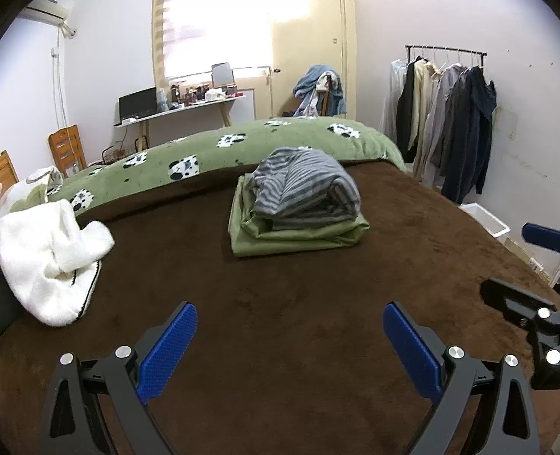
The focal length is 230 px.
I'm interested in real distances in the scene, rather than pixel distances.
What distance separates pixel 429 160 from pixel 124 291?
1369 millimetres

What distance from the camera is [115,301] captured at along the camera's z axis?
35.2cm

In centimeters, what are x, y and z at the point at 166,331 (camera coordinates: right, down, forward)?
(-4.8, 4.3, 8.2)

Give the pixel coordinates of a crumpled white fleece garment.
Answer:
(47, 253)

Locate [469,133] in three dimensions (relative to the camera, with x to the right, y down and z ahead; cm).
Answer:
(90.9, -47.3, 77.8)

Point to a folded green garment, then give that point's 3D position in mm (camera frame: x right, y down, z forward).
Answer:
[297,236], at (33, 17, 435)

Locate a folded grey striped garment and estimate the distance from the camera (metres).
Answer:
[304, 189], 0.416 metres

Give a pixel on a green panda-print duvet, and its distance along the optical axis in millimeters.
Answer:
(225, 151), 684 millimeters

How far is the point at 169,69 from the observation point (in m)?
1.49

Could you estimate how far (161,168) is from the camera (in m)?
0.63

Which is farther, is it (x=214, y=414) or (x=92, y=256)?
(x=92, y=256)

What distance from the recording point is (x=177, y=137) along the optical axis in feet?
5.82

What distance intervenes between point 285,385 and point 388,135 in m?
1.48

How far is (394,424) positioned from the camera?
0.17 m

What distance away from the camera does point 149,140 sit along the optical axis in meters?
1.70

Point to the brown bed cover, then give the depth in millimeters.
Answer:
(286, 291), 371 millimeters

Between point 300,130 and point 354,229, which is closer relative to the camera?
point 354,229

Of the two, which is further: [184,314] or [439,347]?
[184,314]

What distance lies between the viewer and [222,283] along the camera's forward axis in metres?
0.39

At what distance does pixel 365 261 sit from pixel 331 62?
227.9 cm

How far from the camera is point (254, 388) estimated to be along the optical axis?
0.24 meters

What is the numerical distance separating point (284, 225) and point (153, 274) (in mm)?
285
